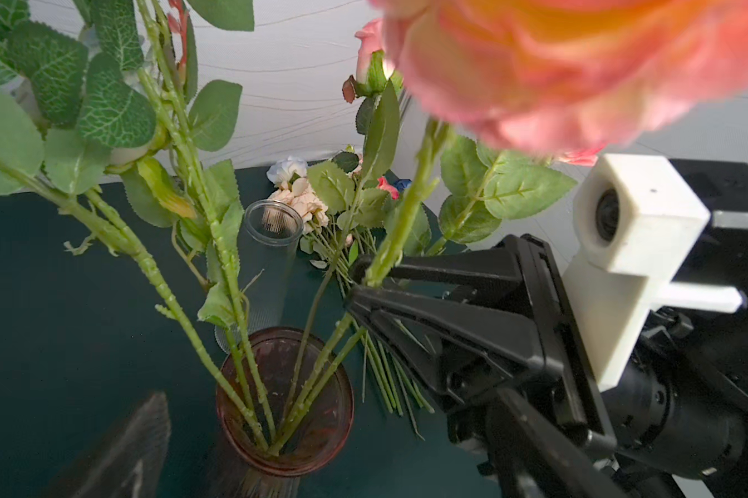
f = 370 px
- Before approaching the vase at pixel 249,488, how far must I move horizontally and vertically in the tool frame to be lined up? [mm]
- The gripper should go 60 mm left and 225 mm down.
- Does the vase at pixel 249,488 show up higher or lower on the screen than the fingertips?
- In the photo, the vase at pixel 249,488 appears lower than the fingertips.
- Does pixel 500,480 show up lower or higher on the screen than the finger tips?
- In the image, pixel 500,480 appears lower than the finger tips.
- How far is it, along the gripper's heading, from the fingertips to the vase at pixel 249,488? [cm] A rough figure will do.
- Roughly 10 cm ahead of the tips.
